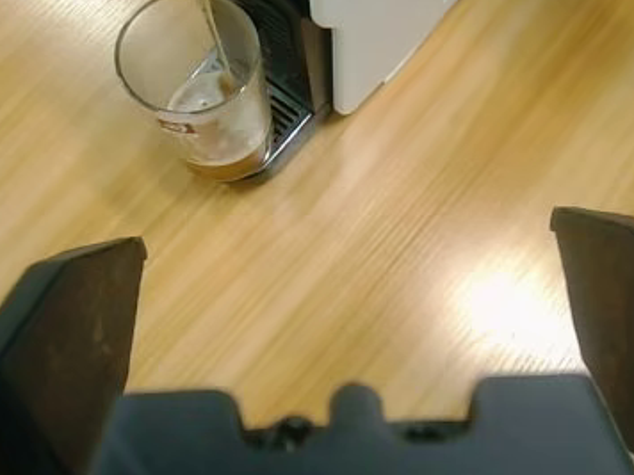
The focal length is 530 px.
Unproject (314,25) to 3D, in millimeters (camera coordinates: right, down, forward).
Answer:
(-1, -109, 283)

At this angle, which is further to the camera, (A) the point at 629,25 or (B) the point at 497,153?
(A) the point at 629,25

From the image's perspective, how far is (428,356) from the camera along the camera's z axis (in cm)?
32.7

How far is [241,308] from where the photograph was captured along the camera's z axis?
13.42 inches

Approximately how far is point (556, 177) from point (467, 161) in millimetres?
63

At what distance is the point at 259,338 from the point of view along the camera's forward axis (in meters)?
0.33

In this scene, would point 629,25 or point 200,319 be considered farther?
point 629,25

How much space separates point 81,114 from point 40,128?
2.9cm

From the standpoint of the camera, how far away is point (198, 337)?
1.101 ft

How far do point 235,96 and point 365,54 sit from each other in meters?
0.11

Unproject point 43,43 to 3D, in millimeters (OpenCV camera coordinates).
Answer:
(-200, -141, 409)

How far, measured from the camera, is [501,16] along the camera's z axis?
408 millimetres

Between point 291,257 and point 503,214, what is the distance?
0.15 meters

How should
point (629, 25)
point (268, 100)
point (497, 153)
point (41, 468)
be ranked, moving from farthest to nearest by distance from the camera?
point (629, 25) > point (497, 153) > point (268, 100) > point (41, 468)

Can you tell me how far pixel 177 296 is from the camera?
0.34 metres

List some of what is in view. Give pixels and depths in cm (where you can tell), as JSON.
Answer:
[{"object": "coffee", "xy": [228, 155], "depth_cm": 31.0}, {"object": "glass", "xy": [196, 84]}]

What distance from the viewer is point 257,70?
27.7 centimetres

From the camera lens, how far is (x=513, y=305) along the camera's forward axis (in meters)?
0.34
